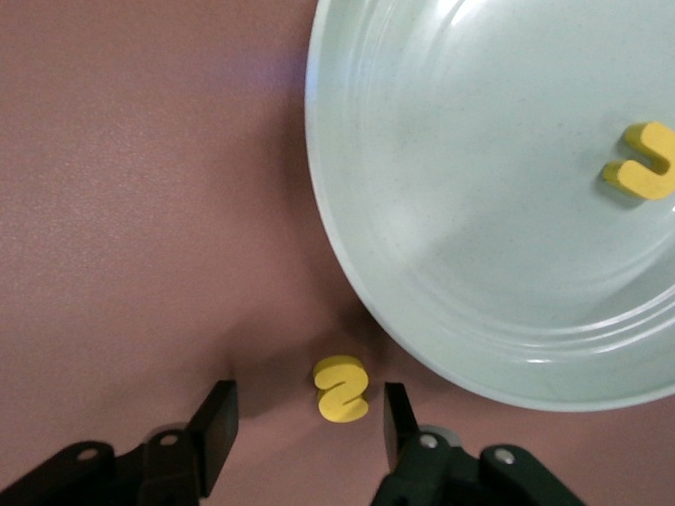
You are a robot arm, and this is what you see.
<question>I'd like to know the distance between the point at (462,430) and the point at (96,451).
Options: 22.1 centimeters | 8.2 centimeters | 36.3 centimeters | 13.5 centimeters</question>
<answer>13.5 centimeters</answer>
<question>What's the straight distance from the point at (645,266) over to the point at (188,363)?
Options: 59.9 centimeters | 18.1 centimeters | 32.9 centimeters</question>
<answer>18.1 centimeters</answer>
<question>Is the point at (188,363) nearer the camera than the point at (96,451), or is it the reverse?
Options: the point at (188,363) | the point at (96,451)</question>
<answer>the point at (96,451)</answer>
<question>How far off is the point at (574,172) from whoever took this picture?
Options: 25.6 centimeters | 14.7 centimeters</question>
<answer>14.7 centimeters</answer>
